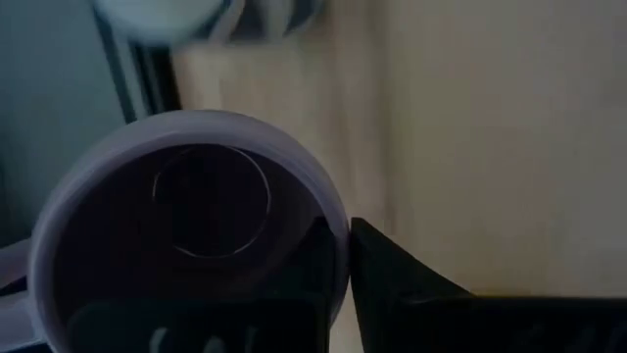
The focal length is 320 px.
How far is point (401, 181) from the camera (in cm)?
18.5
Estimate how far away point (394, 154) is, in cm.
18.2
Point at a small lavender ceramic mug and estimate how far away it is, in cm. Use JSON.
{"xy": [186, 157], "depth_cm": 12.3}
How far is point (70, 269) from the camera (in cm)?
8.7
